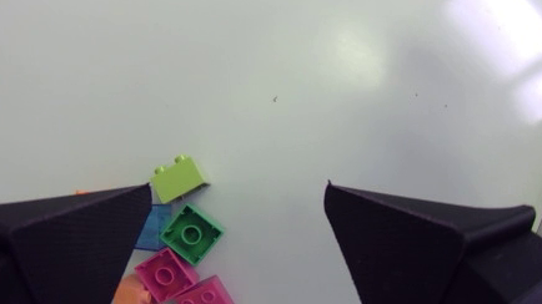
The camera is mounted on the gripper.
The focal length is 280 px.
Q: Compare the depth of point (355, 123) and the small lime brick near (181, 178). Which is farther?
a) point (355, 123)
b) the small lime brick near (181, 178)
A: a)
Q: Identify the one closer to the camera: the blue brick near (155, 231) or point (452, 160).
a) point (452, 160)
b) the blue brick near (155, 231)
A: b)
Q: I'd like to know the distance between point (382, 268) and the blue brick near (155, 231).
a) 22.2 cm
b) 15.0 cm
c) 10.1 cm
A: b)
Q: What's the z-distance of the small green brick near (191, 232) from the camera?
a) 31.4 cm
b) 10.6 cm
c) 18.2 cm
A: c)
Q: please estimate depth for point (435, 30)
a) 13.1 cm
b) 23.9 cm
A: b)
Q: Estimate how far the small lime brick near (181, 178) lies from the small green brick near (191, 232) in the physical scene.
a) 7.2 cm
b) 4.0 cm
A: b)
